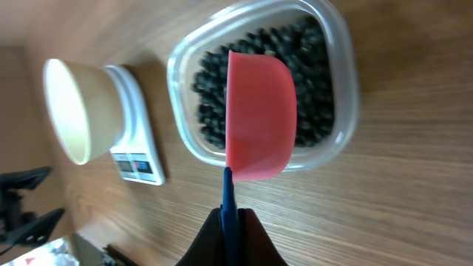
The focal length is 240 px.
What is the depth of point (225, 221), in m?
0.077
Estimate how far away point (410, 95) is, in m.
0.173
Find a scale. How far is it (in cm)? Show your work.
Pixel: (134, 151)
Edges: (110, 65), (142, 182)
Span in the image = √((142 - 110)² + (182 - 65)²) = 121 px
Physical span ≈ 21.6 cm
Distance from the camera = focal length · physical span / span in the image = 240 · 21.6 / 121 = 42.8 cm
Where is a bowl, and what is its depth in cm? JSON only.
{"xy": [248, 15], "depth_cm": 16.8}
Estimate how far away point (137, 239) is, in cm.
58.8
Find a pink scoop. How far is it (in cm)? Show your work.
Pixel: (261, 106)
Edges: (260, 178), (262, 55)
Span in the image = √((262 - 260)² + (178 - 55)²) = 123 px
Physical span ≈ 6.2 cm
Distance from the camera = focal length · physical span / span in the image = 240 · 6.2 / 123 = 12.1 cm
